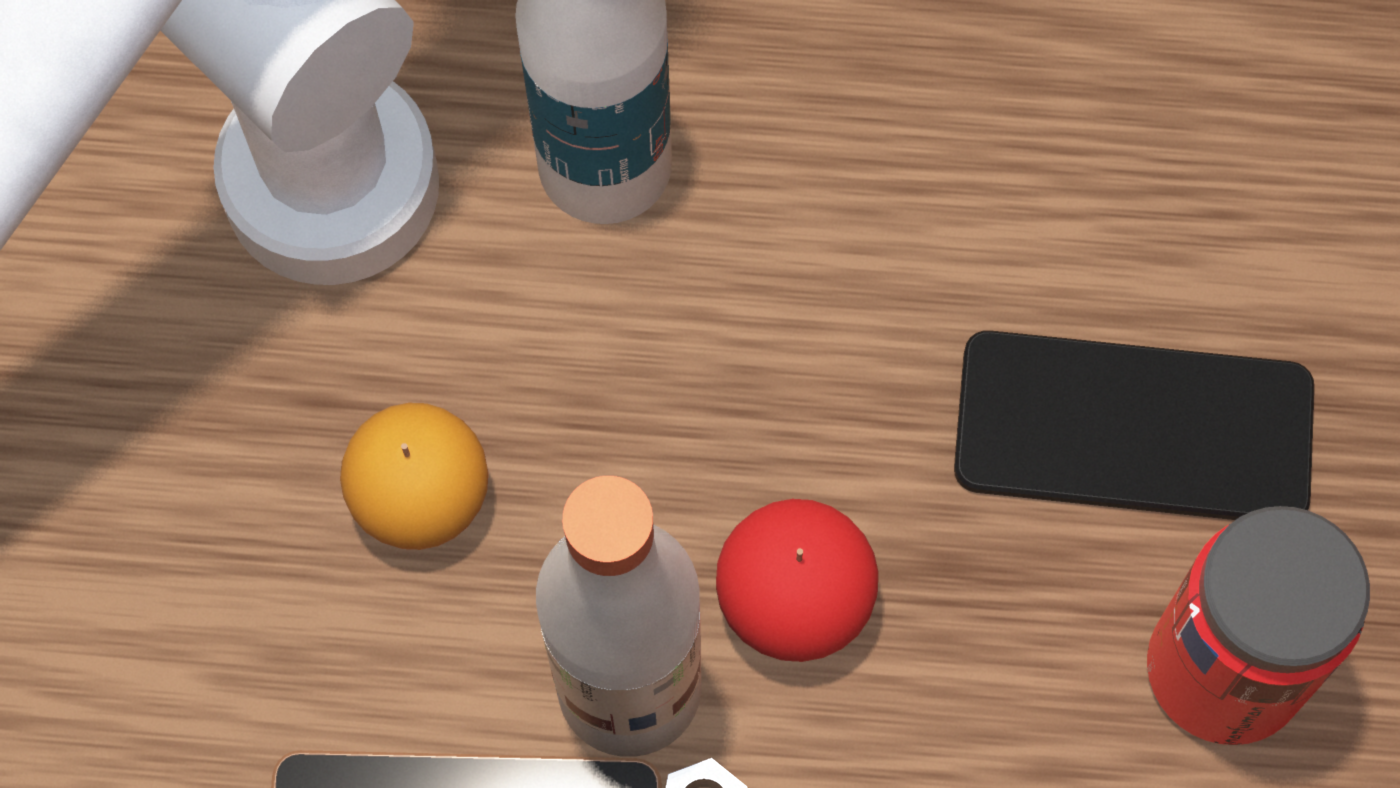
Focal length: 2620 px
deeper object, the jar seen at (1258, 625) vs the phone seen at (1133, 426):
the phone
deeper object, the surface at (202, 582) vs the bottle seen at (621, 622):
the surface at (202, 582)
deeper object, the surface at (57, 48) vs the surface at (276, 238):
the surface at (276, 238)
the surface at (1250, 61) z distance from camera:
46.7 in
